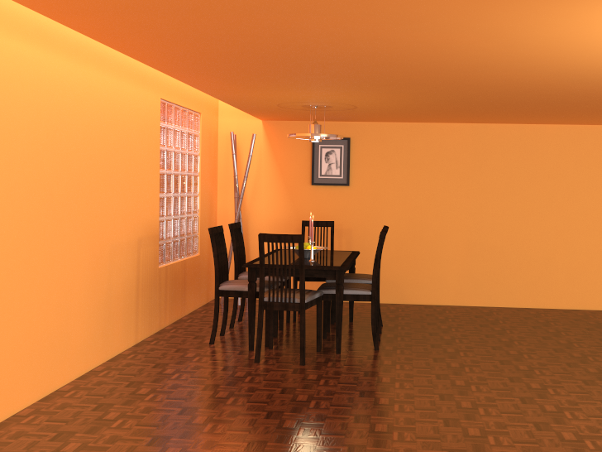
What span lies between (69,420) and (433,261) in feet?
13.7

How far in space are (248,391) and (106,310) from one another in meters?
1.17

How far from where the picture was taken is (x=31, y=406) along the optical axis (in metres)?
3.65

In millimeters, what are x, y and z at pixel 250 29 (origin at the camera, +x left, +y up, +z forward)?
(203, 787, 2947)

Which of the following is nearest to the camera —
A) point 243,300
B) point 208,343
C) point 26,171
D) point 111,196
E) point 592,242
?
point 26,171

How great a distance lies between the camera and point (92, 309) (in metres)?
4.36

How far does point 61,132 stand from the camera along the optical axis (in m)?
3.92

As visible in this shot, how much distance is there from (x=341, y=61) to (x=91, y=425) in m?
2.07

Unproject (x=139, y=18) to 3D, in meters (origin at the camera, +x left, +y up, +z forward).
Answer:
(0.61, 0.79, 2.82)

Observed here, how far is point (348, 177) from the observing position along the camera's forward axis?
22.7 feet

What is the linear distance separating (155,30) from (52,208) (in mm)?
1278

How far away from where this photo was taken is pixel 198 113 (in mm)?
6467

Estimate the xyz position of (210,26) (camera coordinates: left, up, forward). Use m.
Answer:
(0.36, 0.79, 2.91)

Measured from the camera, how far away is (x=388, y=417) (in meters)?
3.49

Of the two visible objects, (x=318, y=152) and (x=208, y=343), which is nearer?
(x=208, y=343)

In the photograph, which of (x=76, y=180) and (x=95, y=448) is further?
(x=76, y=180)

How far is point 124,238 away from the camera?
4.82 m

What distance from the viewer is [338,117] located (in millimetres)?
6490

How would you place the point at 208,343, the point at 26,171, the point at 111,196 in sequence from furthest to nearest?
the point at 208,343
the point at 111,196
the point at 26,171

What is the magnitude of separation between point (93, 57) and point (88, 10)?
5.34 feet

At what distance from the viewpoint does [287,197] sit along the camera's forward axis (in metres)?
7.02

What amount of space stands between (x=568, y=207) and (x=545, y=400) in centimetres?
330

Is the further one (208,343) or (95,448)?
(208,343)
